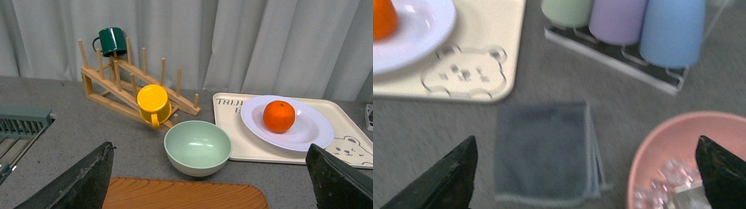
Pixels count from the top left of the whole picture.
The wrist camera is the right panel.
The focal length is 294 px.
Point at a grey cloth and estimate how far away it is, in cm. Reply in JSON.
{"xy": [545, 152], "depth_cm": 34.5}
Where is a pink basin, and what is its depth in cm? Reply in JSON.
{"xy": [672, 139], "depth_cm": 29.6}
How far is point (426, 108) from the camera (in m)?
0.383
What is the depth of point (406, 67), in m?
0.424
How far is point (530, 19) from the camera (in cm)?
52.5
